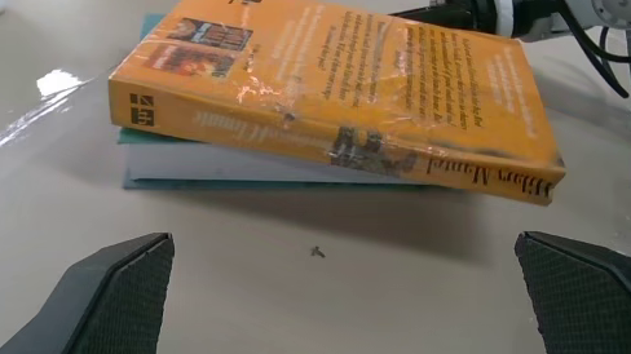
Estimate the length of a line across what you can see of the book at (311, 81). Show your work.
Actual size ≈ 22.1 cm
Edge pixels: (137, 48), (548, 126)
Size in pixels = √((548 − 137)² + (126 − 48)²) = 418 px
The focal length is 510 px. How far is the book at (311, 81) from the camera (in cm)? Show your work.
Depth = focal length × actual size ÷ size in pixels = 510 × 22.1 ÷ 418 = 27.0 cm
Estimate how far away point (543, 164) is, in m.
0.24
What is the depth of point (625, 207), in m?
0.31
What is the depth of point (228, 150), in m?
0.26
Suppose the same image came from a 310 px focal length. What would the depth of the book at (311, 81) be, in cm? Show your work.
Depth = focal length × actual size ÷ size in pixels = 310 × 22.1 ÷ 418 = 16.4 cm
